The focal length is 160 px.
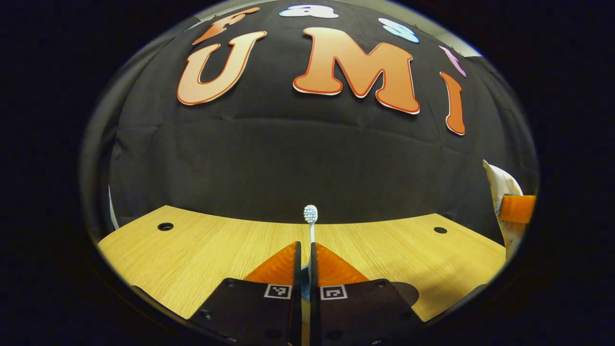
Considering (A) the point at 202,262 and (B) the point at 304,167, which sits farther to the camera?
(B) the point at 304,167

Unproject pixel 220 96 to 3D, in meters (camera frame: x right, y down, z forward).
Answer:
(-0.242, -0.254, 0.323)

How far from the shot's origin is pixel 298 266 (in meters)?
0.094

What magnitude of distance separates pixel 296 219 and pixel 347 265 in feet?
1.234

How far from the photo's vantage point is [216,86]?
31.1cm

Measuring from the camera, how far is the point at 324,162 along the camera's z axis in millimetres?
406

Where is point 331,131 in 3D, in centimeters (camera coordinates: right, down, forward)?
(6.5, -13.2, 38.1)

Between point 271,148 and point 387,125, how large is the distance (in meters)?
0.341

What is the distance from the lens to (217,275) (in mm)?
193

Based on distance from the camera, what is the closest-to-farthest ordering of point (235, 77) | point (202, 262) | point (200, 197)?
1. point (202, 262)
2. point (235, 77)
3. point (200, 197)

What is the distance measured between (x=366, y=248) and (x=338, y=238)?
84mm

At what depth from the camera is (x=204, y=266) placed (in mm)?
202

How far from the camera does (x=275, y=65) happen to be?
0.308 m

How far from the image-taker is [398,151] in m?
0.411

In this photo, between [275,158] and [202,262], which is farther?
[275,158]

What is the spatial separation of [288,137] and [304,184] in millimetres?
151

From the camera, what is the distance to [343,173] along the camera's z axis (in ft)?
1.380

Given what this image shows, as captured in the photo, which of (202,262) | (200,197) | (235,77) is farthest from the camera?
(200,197)

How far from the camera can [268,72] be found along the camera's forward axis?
31.4cm

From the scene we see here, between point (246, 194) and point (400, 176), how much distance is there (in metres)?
0.489

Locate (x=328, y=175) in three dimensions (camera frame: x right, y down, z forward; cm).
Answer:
(6.1, -0.4, 41.9)

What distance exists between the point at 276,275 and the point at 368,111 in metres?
0.443
